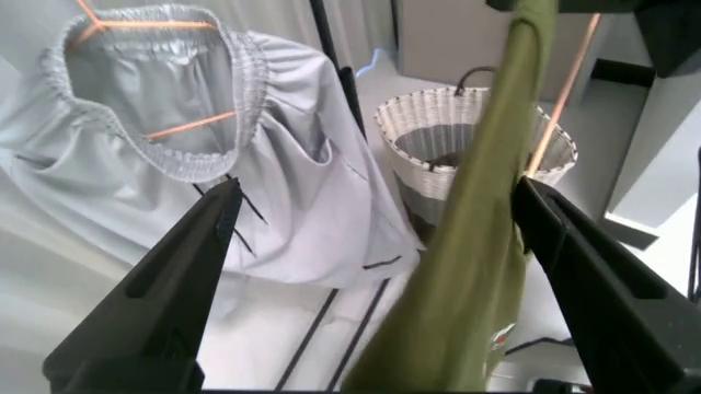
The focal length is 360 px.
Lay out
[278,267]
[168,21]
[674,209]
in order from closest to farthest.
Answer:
[168,21] → [278,267] → [674,209]

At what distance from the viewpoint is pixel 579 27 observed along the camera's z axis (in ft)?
4.20

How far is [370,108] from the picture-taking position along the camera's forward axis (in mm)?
1758

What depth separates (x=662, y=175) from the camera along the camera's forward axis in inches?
36.01

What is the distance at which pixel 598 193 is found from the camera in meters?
1.27

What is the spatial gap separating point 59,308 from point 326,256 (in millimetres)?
886

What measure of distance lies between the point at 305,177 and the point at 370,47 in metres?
1.64

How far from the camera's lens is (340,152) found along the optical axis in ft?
1.60

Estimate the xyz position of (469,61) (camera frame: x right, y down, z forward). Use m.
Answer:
(0.551, -0.640, 1.622)

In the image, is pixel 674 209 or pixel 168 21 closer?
pixel 168 21

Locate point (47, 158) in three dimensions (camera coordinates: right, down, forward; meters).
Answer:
(-0.351, -0.051, 0.408)

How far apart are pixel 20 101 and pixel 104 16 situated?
0.13 m

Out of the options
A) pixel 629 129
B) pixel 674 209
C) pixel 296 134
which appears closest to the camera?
pixel 296 134

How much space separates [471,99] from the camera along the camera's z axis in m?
1.03

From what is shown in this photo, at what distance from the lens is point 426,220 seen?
1.11 m

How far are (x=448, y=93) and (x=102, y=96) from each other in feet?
2.95

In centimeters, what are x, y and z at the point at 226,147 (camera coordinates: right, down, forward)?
(-15.0, -6.6, 43.4)

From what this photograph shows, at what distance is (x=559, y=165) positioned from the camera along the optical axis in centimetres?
90.3

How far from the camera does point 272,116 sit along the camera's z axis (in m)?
0.41

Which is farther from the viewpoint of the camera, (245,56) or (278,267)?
(278,267)

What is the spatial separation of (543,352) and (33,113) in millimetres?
992

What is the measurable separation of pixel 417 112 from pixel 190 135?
0.81 m

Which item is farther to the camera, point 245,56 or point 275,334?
point 275,334
